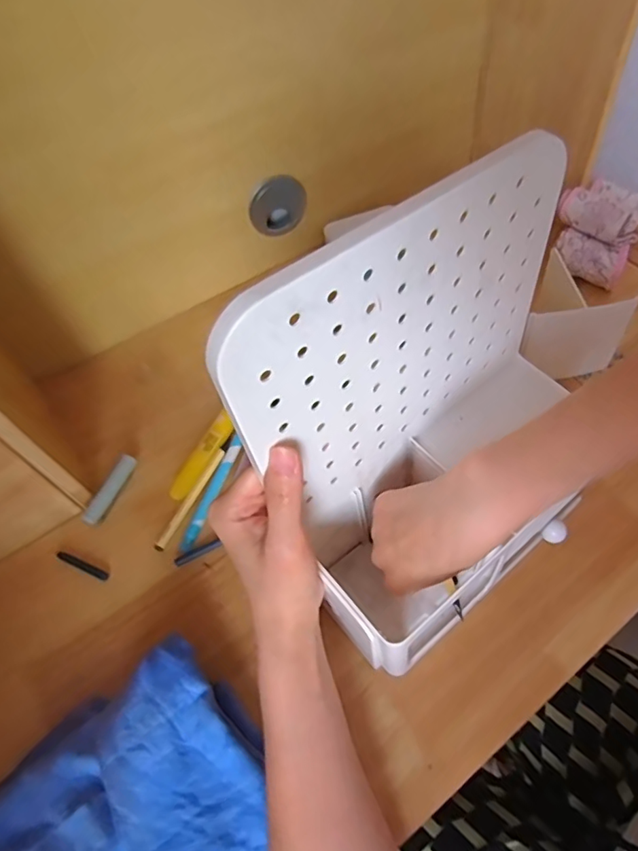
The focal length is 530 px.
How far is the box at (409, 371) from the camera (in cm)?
32.6
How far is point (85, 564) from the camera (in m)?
0.434
